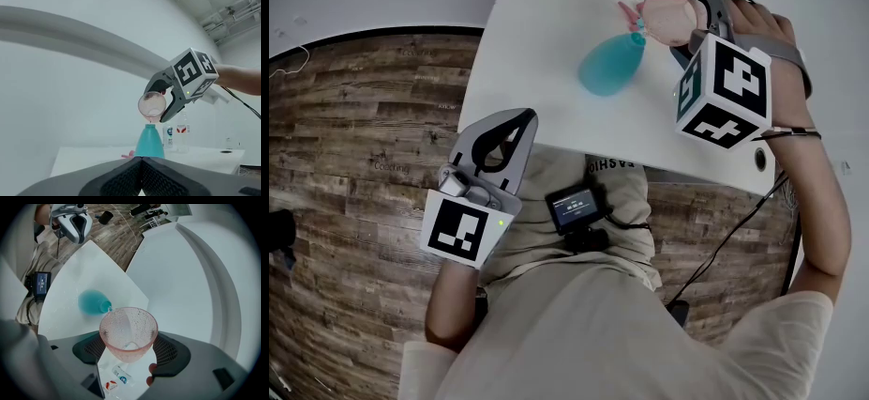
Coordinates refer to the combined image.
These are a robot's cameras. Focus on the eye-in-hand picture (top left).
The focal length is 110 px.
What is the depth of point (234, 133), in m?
1.981
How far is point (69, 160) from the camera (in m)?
0.327
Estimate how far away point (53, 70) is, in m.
0.578
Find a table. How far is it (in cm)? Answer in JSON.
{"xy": [213, 159], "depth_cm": 39.7}
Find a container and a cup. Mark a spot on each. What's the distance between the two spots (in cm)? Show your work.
Container: at (149, 142), depth ≈ 23.9 cm
Cup: at (152, 105), depth ≈ 30.7 cm
Difference in the image plane ≈ 8.4 cm
Depth difference = 30.7 - 23.9 = 6.8 cm
Distance = √(difference in the image plane² + depth difference²) = √(8.4² + 6.8²) = 10.8 cm
